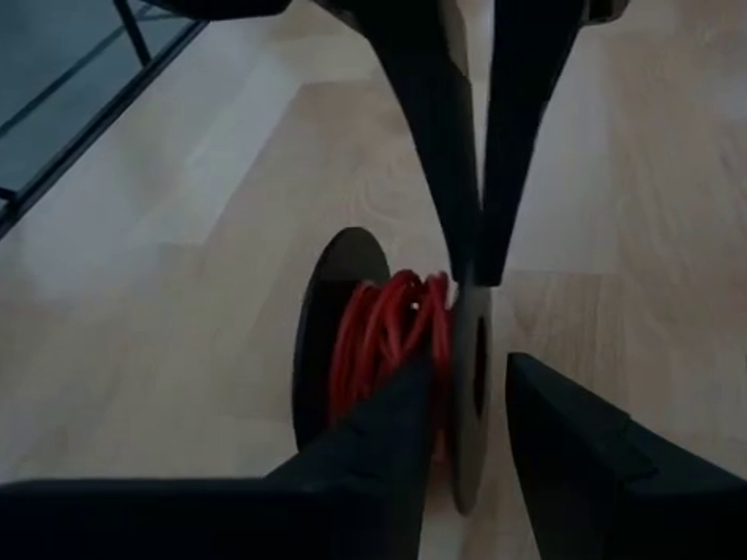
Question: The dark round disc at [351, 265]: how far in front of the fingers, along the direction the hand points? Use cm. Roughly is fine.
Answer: Estimated 3 centimeters.

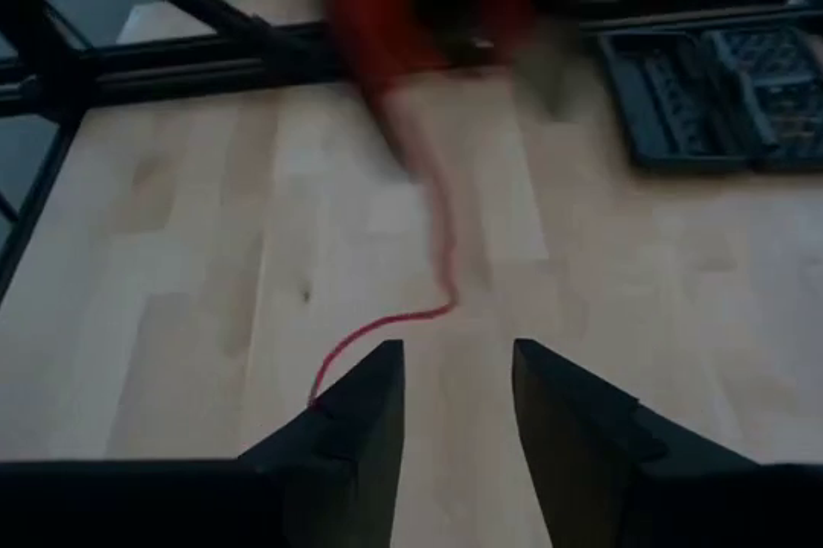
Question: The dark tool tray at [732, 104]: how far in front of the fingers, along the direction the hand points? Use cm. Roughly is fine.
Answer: Estimated 33 centimeters.

